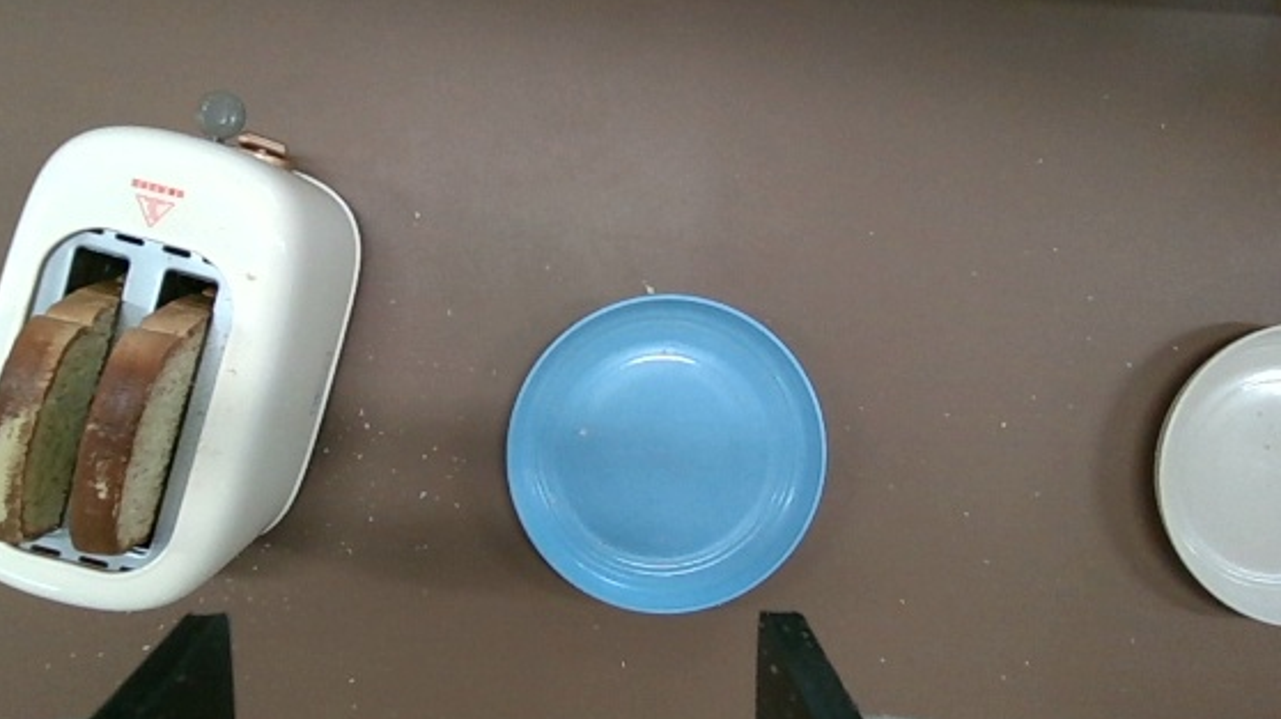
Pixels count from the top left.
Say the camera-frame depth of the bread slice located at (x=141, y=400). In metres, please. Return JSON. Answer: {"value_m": 0.348}
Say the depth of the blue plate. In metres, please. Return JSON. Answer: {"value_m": 0.565}
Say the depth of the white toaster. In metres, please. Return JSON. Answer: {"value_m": 0.397}
